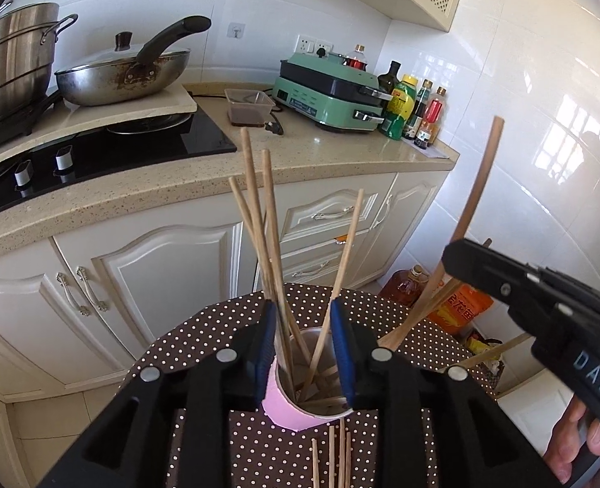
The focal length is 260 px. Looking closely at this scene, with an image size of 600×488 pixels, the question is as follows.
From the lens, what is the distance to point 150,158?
36.4cm

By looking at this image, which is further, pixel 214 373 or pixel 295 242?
pixel 295 242

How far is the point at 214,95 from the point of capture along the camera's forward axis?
704 mm

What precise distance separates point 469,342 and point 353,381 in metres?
1.13

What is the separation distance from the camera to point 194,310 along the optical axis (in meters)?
0.60

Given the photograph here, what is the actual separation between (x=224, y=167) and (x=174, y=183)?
9.1 cm

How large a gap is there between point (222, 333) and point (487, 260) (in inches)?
11.30

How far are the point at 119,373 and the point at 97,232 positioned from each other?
61.8cm

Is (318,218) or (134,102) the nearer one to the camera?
(134,102)

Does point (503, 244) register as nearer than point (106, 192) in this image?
No

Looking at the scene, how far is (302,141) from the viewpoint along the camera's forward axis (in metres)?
0.55

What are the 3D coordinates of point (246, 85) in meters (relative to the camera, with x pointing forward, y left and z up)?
(0.784, 0.194, 0.577)

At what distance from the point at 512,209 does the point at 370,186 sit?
2.017 feet

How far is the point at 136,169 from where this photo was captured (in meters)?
0.34

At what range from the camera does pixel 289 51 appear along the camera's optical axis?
77.0 cm

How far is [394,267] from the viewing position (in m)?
1.26

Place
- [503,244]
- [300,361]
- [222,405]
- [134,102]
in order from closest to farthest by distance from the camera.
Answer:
[222,405]
[300,361]
[134,102]
[503,244]

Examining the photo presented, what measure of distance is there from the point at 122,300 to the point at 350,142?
0.67 meters

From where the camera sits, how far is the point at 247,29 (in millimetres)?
629

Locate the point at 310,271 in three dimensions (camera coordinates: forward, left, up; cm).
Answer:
(79.1, -3.2, -8.6)

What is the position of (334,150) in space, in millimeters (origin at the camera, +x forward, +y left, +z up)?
(558, -79, 215)

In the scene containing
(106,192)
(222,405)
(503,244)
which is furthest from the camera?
(503,244)

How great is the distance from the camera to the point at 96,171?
0.31m
